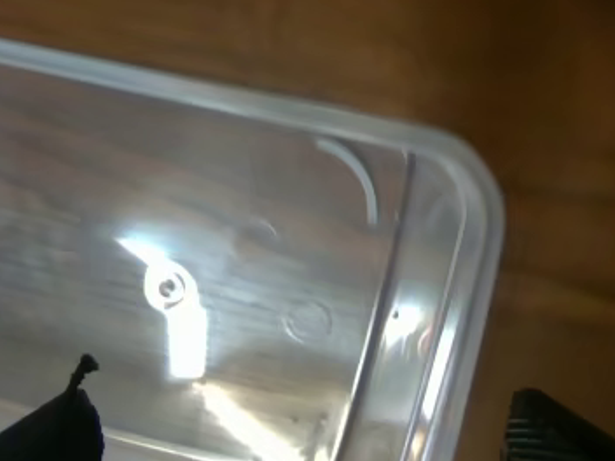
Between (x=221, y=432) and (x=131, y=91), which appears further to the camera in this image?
(x=221, y=432)

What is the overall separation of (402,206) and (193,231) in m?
0.086

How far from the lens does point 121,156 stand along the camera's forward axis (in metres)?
0.230

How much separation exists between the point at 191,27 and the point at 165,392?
6.19 inches

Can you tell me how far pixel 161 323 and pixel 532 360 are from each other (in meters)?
0.156

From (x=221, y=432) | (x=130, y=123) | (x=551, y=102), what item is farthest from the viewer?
(x=221, y=432)

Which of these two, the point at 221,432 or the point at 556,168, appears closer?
the point at 556,168

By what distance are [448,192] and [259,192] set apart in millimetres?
73

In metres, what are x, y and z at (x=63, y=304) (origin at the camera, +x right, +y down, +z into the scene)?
(-0.109, 0.033, 0.251)

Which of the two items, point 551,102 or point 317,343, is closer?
point 551,102

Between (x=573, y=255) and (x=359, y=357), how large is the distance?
0.308ft

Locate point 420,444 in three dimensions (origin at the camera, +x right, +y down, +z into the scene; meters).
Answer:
(0.049, 0.093, 0.246)

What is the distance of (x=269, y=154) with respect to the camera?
222 millimetres

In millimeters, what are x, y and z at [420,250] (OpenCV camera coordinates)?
(44, 8, 225)

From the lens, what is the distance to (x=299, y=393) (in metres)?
0.247

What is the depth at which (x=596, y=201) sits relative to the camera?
0.212 meters

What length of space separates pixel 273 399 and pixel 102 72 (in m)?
0.154

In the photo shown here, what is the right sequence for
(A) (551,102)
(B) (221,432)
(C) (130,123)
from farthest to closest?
1. (B) (221,432)
2. (C) (130,123)
3. (A) (551,102)

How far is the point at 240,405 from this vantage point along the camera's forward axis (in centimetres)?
25.2

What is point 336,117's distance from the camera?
216 mm

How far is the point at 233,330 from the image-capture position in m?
0.243

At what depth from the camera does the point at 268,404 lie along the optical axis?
0.821 feet

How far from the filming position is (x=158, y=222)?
235mm
